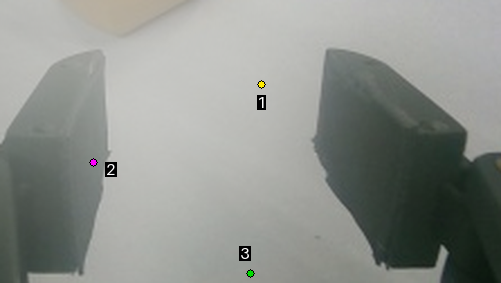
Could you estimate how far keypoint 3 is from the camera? It's roughly 0.139 m from the lens.
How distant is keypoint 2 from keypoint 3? It comes to 0.067 m.
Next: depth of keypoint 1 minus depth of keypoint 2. By about 0.083 m.
